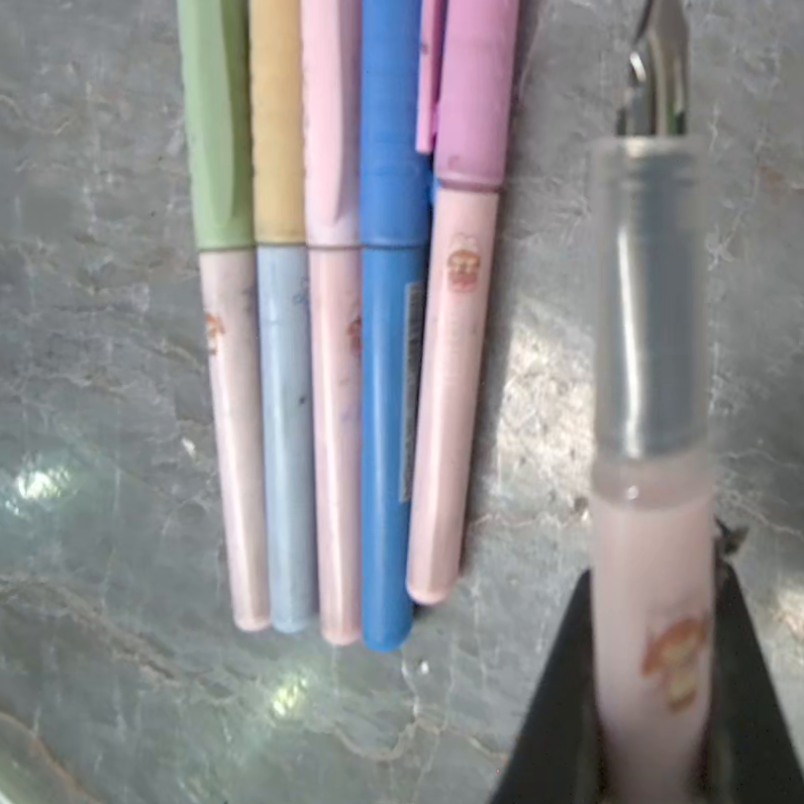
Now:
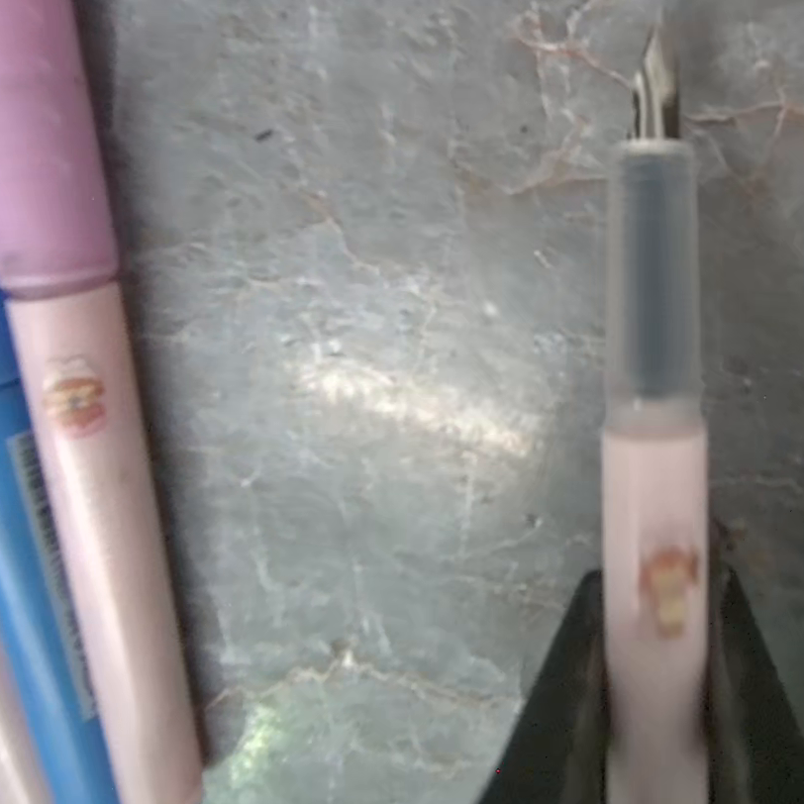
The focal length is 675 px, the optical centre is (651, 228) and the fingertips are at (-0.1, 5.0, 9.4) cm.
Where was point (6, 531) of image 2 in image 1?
[387, 349]
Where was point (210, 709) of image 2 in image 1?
[473, 527]
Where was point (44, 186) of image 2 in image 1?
[483, 116]
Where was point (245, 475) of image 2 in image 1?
[545, 354]
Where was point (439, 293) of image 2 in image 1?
[723, 250]
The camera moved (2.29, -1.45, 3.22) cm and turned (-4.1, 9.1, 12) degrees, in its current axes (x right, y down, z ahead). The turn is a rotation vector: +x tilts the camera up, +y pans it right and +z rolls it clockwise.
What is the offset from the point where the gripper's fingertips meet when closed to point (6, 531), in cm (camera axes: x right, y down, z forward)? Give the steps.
In image 1: (387, 349)
Lens distortion: small
With the camera's turn undone = (387, 349) rotated by (4.1, -9.1, -12) degrees = (289, 374)
Shift in x = 289 - 6 = 283 px
Pixels from centre = 289 - 651 = -362 px
Depth = (focal length * move right - pixels from centre * move ahead) / shift = (675 * 2.29 - (-362) * 3.22) / 283 = (1545.75 - (-1165.64)) / 283 = 2711.39 / 283 = 9.6 cm
Right of the camera ≈ -9.2 cm
Down from the camera ≈ 4.1 cm
Offset = (right, down, depth) - fingertips = (-9.2, 4.1, 9.6) - (-0.1, 5.0, 9.4) = (-9.1, -0.9, 0.2) cm
Between the fingers? no
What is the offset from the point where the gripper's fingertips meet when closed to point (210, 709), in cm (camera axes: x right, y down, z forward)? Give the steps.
In image 1: (473, 527)
Lens distortion: small
With the camera's turn undone = (473, 527) rotated by (4.1, -9.1, -12) degrees = (425, 526)
Shift in x = 425 - 210 = 215 px
Pixels from centre = 425 - 651 = -226 px
Depth = (focal length * move right - pixels from centre * move ahead) / shift = (675 * 2.29 - (-226) * 3.22) / 215 = (1545.75 - (-727.72)) / 215 = 2273.47 / 215 = 10.6 cm
Right of the camera ≈ -7.0 cm
Down from the camera ≈ 7.1 cm
Offset = (right, down, depth) - fingertips = (-7.0, 7.1, 10.6) - (-0.1, 5.0, 9.4) = (-6.9, 2.1, 1.2) cm
Between the fingers? no
